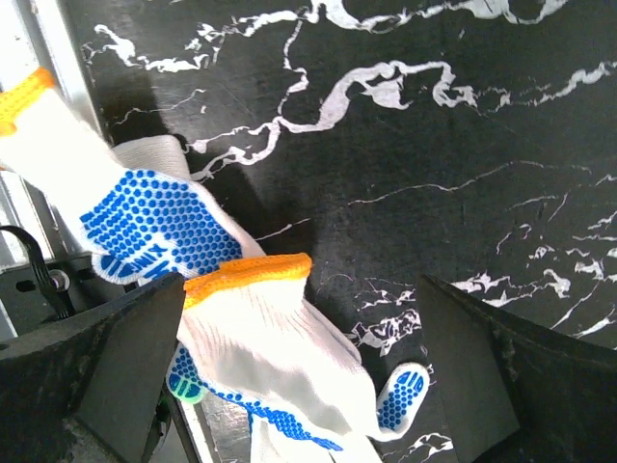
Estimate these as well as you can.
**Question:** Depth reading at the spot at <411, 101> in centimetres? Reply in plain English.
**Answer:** Looks like 19.0 cm.

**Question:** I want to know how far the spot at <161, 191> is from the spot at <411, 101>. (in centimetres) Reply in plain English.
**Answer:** Somewhere around 12.8 cm.

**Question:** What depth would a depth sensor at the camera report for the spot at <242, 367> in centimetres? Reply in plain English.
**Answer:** It's 19.0 cm away.

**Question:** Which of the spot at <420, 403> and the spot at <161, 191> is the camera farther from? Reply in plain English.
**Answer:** Farther: the spot at <420, 403>

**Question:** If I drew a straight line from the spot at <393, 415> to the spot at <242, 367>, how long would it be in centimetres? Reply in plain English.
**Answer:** roughly 10.9 cm

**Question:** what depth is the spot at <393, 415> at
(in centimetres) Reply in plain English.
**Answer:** Its depth is about 23.5 cm.

